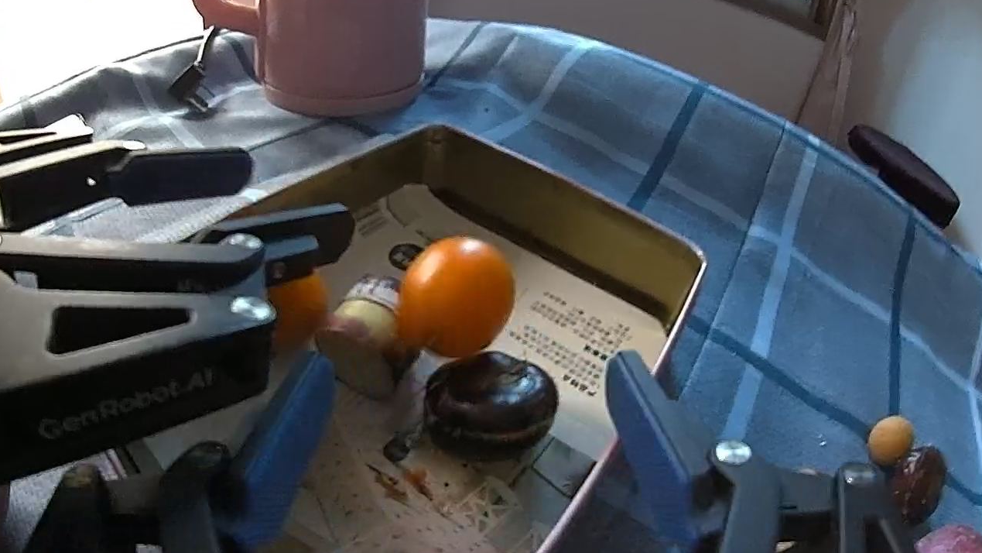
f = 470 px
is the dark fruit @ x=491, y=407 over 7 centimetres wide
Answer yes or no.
No.
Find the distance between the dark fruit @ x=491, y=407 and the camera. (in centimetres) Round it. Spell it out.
Thirteen centimetres.
